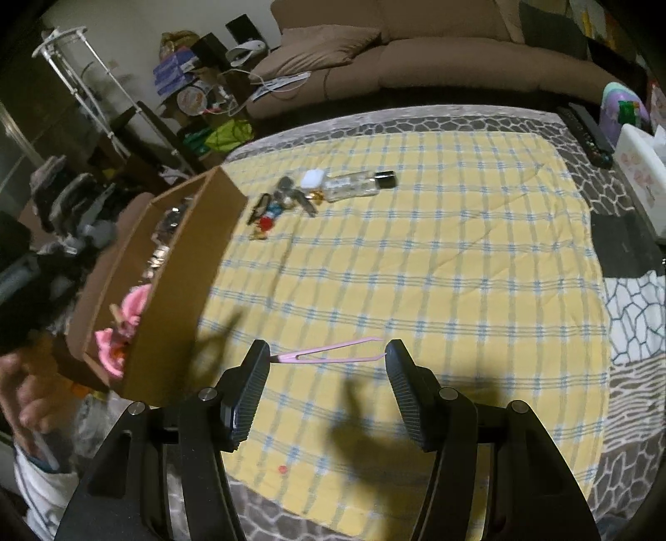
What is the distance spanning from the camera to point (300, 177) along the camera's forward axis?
399 millimetres

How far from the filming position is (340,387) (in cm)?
21.7

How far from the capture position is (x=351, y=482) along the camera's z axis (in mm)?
166

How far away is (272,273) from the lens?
314mm

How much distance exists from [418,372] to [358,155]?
0.378m

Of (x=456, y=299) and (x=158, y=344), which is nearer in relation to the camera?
(x=456, y=299)

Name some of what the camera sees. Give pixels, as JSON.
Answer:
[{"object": "big brown sofa", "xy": [437, 54]}]

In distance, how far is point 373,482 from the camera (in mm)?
160

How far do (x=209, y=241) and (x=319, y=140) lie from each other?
29.1cm

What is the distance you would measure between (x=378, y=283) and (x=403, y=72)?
867mm

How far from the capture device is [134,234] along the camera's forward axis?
408 mm

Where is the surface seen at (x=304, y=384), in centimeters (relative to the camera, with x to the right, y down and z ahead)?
(-2.1, 10.3, 23.1)

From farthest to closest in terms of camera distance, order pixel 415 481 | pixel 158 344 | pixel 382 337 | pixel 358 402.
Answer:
1. pixel 158 344
2. pixel 382 337
3. pixel 358 402
4. pixel 415 481

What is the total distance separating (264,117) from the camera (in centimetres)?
97.5

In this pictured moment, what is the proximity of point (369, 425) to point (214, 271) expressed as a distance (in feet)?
0.969

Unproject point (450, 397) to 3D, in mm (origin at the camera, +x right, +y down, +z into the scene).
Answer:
(39, 38, 67)

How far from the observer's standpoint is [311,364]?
0.784 ft

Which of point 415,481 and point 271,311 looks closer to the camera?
point 415,481
